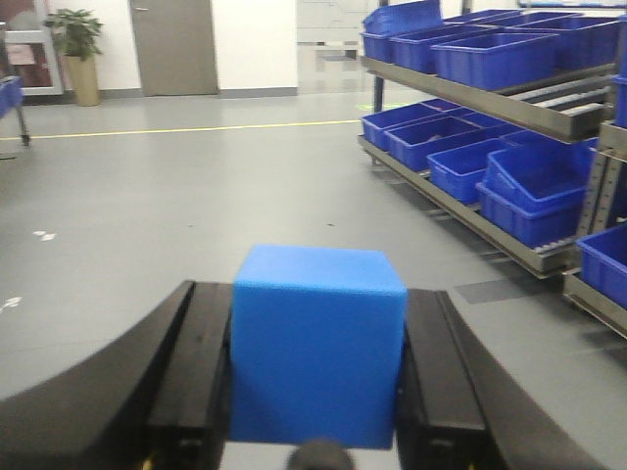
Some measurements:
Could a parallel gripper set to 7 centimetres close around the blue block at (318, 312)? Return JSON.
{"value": true}
